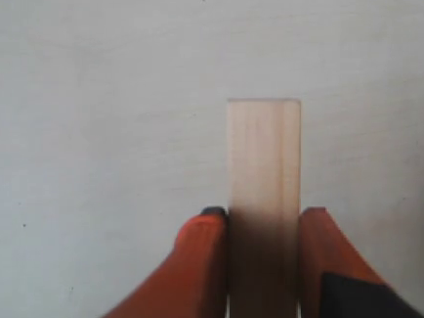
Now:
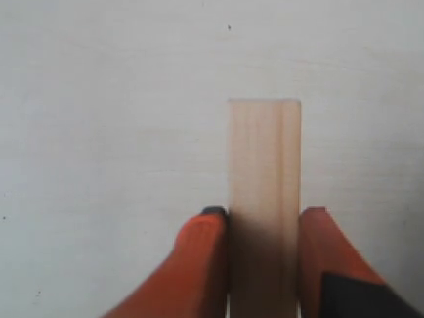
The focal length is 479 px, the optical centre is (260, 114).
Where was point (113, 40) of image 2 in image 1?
[91, 34]
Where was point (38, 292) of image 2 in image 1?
[71, 287]
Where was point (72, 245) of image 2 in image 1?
[94, 238]
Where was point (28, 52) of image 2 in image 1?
[12, 62]
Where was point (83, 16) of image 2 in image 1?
[57, 16]
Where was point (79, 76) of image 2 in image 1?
[66, 76]
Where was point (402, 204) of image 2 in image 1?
[410, 138]
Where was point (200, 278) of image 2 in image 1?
on the gripper
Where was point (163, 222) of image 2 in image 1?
[176, 201]
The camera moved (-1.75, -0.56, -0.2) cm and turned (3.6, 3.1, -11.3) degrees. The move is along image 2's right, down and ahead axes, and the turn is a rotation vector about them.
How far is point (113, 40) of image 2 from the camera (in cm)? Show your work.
Match in image 1: (91, 34)
Lens distortion: small
Corrected for the turn = (91, 34) rotated by (-3.6, -3.1, 11.3) degrees = (80, 29)
Parallax in x = 80 - 113 = -33 px
Pixels from centre = 80 - 260 = -180 px
Depth = (focal length * move right - pixels from centre * move ahead) / parallax = (479 * (-1.75) - (-180) * (-0.2)) / (-33) = (-838.25 - 36) / (-33) = -874.25 / (-33) = 26.5 cm
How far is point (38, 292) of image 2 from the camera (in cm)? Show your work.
Match in image 1: (71, 287)
Lens distortion: small
Corrected for the turn = (71, 287) rotated by (-3.6, -3.1, 11.3) degrees = (1, 281)
Parallax in x = 1 - 38 = -37 px
Pixels from centre = 1 - 260 = -259 px
Depth = (focal length * move right - pixels from centre * move ahead) / parallax = (479 * (-1.75) - (-259) * (-0.2)) / (-37) = (-838.25 - 51.8) / (-37) = -890.05 / (-37) = 24.1 cm
